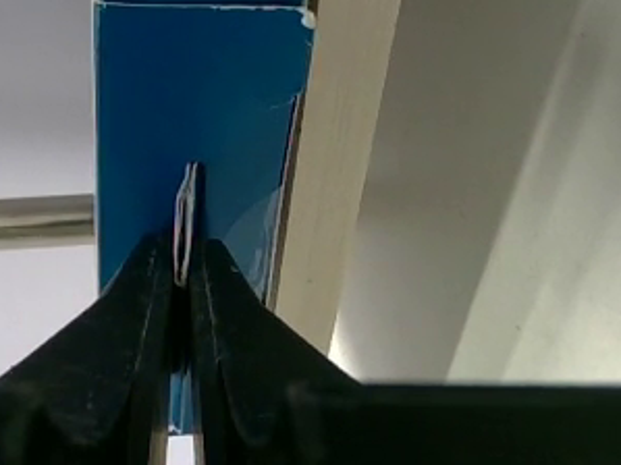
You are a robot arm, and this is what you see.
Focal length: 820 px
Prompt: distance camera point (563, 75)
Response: 7 inches

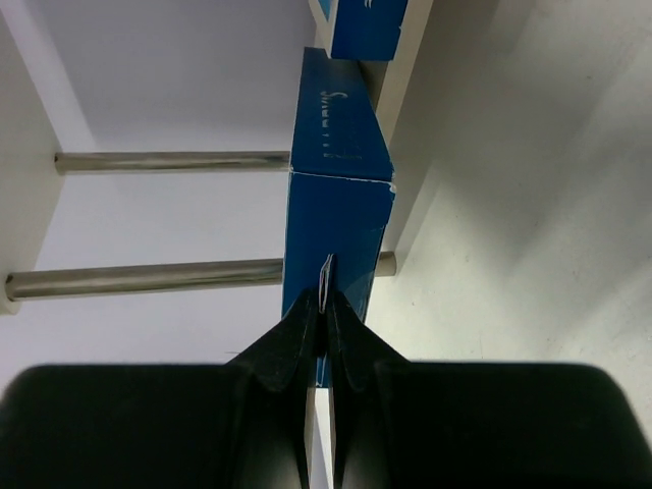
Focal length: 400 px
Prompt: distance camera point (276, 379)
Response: 3 inches

